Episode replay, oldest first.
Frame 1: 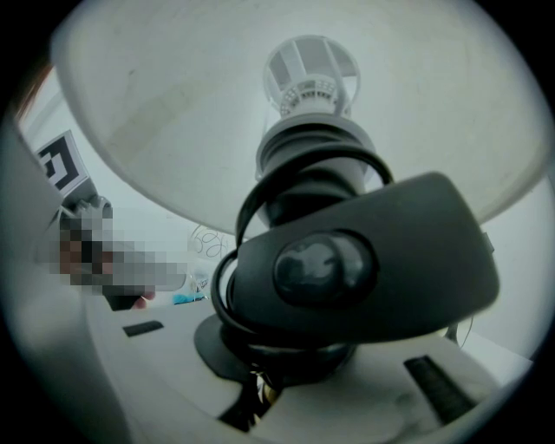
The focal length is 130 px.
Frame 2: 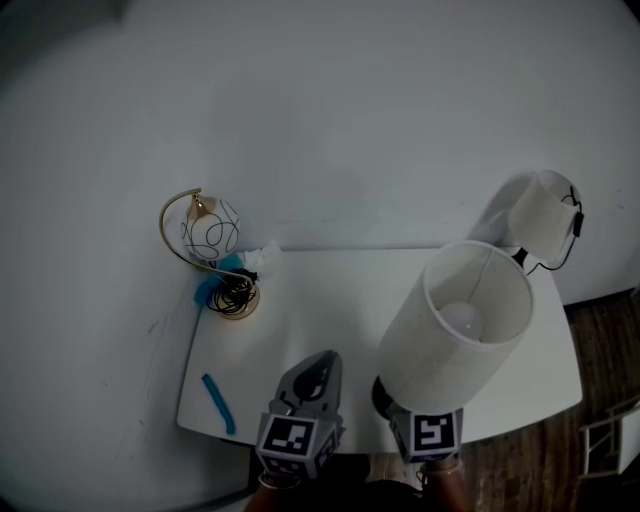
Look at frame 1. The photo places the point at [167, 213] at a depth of 17.9 inches.
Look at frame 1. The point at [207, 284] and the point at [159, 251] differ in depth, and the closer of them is the point at [159, 251].
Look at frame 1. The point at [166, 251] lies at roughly 17.6 inches from the camera.
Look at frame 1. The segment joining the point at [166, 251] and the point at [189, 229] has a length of 5.5 inches.
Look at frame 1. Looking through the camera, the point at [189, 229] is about 21.3 inches away.
